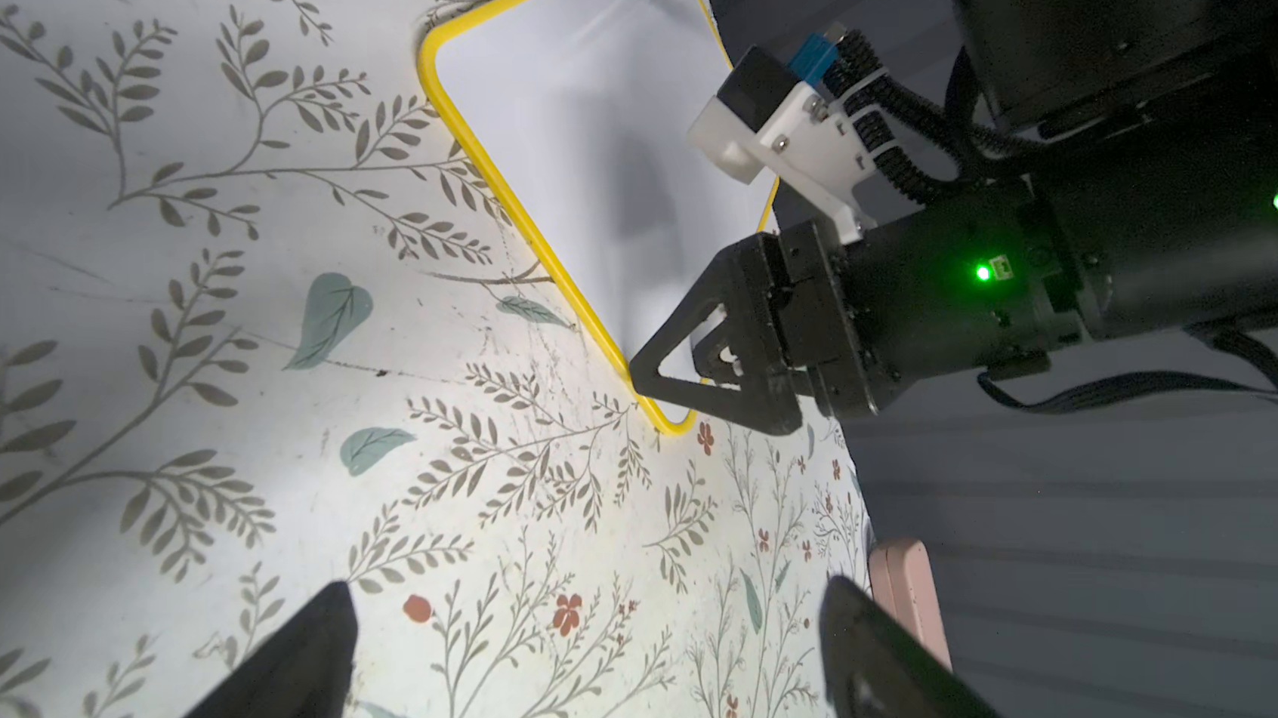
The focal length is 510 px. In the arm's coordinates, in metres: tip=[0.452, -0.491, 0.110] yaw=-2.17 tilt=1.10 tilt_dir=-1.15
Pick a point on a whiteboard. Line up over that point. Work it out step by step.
Whiteboard: pixel (572, 78)
Going straight down, the gripper lands at: (379, 581)
Gap right in the picture ≈ 0.063 m
Gap up in the picture ≈ 0.218 m
Picture right, in the arm's axes = (cos(yaw), sin(yaw)) = (cos(-2.17), sin(-2.17)) = (-0.564, -0.826)
Picture up, in the arm's axes = (-sin(yaw), cos(yaw)) = (0.826, -0.564)
Move = gap right · picture right + gap up · picture up = 0.063 · (-0.564, -0.826) + 0.218 · (0.826, -0.564) = (0.145, -0.175) m
Goal = tip + move = (0.452, -0.491) + (0.145, -0.175) = (0.597, -0.666) m
Length of the move = √(0.145² + (-0.175)²) = 0.227 m
Lined up to begin with (within 0.02 m)? 0.227 ≥ 0.02, so no
